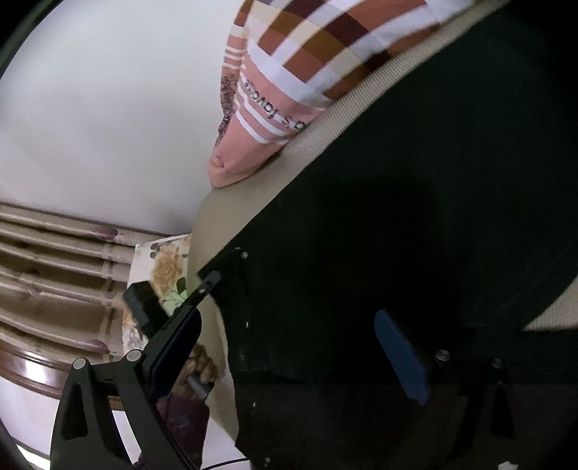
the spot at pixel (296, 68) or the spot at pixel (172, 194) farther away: the spot at pixel (172, 194)
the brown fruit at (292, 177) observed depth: not found
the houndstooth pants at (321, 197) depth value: no houndstooth pants in view
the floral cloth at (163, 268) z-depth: 669 millimetres
